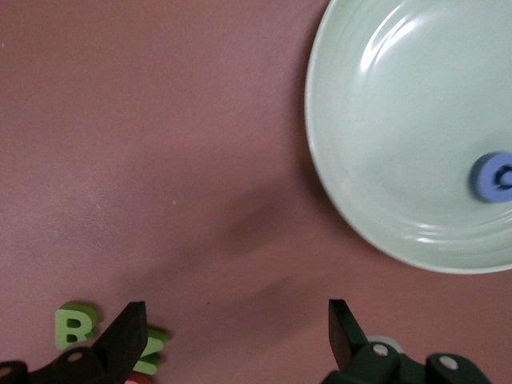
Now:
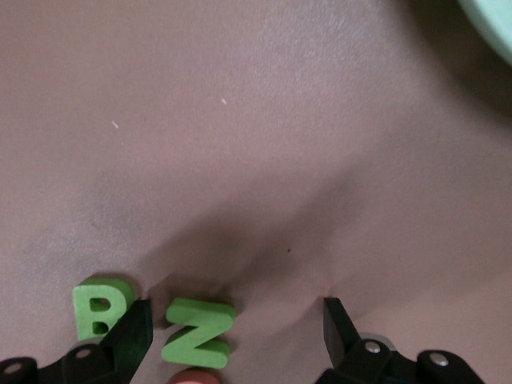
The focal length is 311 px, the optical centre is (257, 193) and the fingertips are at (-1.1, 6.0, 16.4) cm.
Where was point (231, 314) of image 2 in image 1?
[163, 339]
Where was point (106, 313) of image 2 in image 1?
[76, 329]
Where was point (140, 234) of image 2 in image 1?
[106, 277]
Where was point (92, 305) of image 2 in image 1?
[68, 323]
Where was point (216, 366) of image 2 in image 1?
[149, 372]
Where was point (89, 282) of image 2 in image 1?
[67, 307]
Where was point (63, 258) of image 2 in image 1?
[50, 288]
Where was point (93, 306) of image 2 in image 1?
[68, 323]
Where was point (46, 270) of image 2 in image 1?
[37, 295]
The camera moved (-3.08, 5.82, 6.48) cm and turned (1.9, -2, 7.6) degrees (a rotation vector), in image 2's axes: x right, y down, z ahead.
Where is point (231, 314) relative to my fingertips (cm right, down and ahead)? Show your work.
Match in image 1: (163, 339)
Lens distortion: small
Without the rotation = (163, 339) rotated by (-1.9, 2, -7.6) degrees = (194, 361)
Parallax in y = 361 - 314 = 47 px
Pixels from centre = 361 - 193 = 168 px
Depth = (focal length * move down - pixels from centre * move ahead) / parallax = (311 * 5.82 - 168 * 6.48) / 47 = (1810.02 - 1088.64) / 47 = 721.38 / 47 = 15.3 cm
Right of the camera = (x - centre x) * depth / focal length = (231 - 257) * 15.3 / 311 = -1.3 cm
Down from the camera = (y - centre y) * depth / focal length = (314 - 193) * 15.3 / 311 = 6.0 cm
Offset = (right, down, depth) - fingertips = (-1.3, 6.0, 15.3) - (-1.1, 6.0, 16.4) = (-0.2, 0.0, -1.1) cm
Is that point where the fingertips would close? yes
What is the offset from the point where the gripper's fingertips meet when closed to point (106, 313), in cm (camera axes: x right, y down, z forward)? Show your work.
Match in image 1: (76, 329)
Lens distortion: small
Without the rotation = (76, 329) rotated by (-1.9, 2, -7.6) degrees = (107, 361)
Parallax in y = 361 - 313 = 48 px
Pixels from centre = 361 - 193 = 168 px
Depth = (focal length * move down - pixels from centre * move ahead) / parallax = (311 * 5.82 - 168 * 6.48) / 48 = (1810.02 - 1088.64) / 48 = 721.38 / 48 = 15.0 cm
Right of the camera ~ -7.4 cm
Down from the camera ~ 5.9 cm
Offset = (right, down, depth) - fingertips = (-7.4, 5.9, 15.0) - (-1.1, 6.0, 16.4) = (-6.3, -0.1, -1.4) cm
Is that point where the fingertips would close? no
